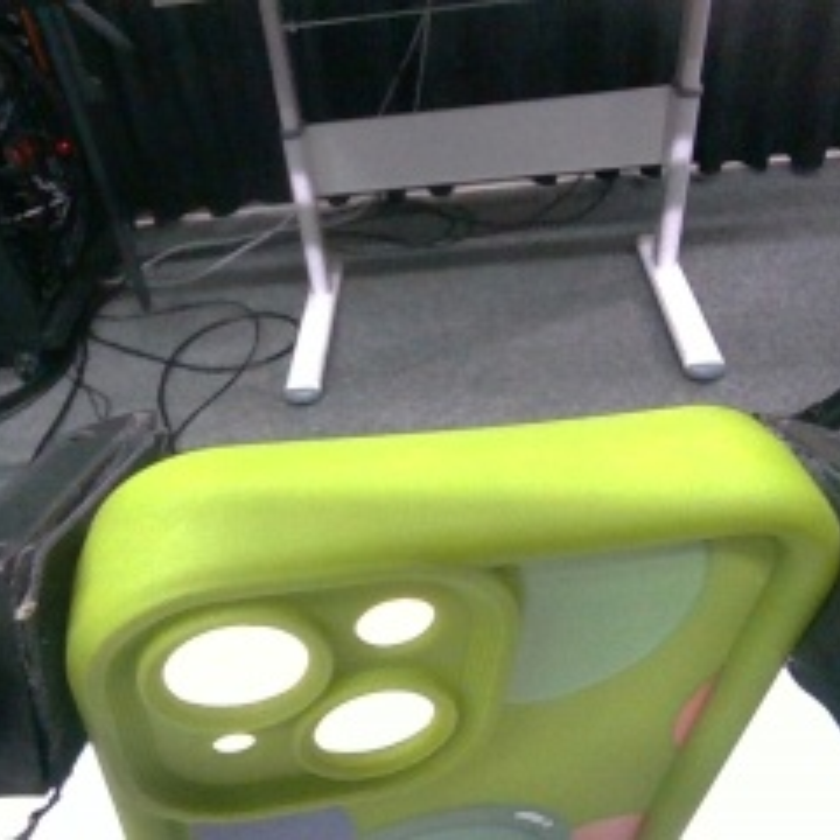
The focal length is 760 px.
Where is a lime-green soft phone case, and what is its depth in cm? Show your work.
Position in the image: (435, 635)
Endpoints: (73, 673), (812, 610)
Size in pixels = √((812 − 73)² + (673 − 610)²) = 742 px
Physical size ≈ 7.2 cm
Distance = focal length × physical size / size in pixels = 760 × 7.2 / 742 = 7.4 cm
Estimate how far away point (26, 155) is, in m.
1.69
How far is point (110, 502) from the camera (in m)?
0.07
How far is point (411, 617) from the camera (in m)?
0.07
